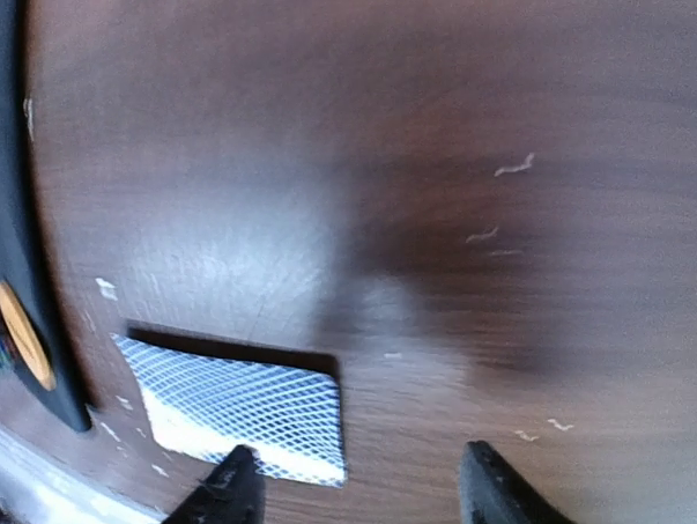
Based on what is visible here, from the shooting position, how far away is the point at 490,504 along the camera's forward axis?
0.07 m

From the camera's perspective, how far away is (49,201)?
11.6cm

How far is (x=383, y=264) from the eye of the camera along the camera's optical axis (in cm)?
10.0

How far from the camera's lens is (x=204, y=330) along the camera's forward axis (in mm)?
123

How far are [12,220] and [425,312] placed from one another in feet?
0.52

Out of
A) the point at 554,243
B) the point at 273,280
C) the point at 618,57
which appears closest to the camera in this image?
the point at 618,57

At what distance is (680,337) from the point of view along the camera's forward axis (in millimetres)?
91

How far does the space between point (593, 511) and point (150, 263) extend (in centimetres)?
21.3

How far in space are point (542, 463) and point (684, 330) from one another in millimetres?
71

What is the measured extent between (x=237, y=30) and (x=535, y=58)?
0.07 metres

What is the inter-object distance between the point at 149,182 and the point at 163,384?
80 mm

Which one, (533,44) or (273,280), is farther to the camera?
(273,280)

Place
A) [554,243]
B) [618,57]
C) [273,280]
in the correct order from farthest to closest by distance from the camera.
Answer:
[273,280], [554,243], [618,57]

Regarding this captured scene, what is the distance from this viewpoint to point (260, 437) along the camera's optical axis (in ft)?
0.46

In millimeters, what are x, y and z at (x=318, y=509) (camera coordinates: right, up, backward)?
(-15, -117, -160)

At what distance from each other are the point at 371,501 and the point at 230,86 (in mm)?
164

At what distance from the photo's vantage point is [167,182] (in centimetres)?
10.3

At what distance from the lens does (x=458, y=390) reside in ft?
0.37

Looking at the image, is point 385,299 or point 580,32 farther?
point 385,299

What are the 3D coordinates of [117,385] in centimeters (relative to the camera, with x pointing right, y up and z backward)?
(-10.5, -5.6, -15.1)

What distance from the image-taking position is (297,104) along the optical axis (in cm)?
8.7

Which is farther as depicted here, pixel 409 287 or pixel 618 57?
pixel 409 287

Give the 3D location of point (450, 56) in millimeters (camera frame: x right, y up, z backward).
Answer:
(22, 45, -76)
